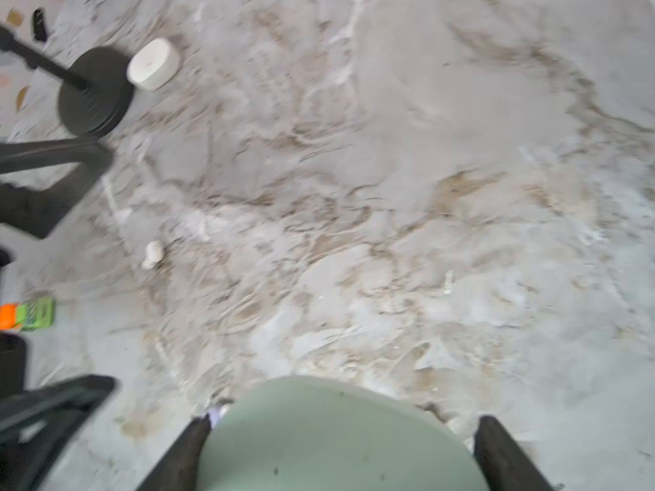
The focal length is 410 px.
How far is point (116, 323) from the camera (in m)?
0.434
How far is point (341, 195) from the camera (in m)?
0.381
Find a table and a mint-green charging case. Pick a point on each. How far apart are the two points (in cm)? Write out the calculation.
Table: pixel (465, 172), depth ≈ 34.8 cm
Mint-green charging case: pixel (339, 483), depth ≈ 7.7 cm
Offset across the image ≈ 12.6 cm
Depth offset = 34.8 - 7.7 = 27.1 cm
Straight-line distance = √(offset across the image² + depth offset²) = √(12.6² + 27.1²) = 29.9 cm
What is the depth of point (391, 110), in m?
0.383
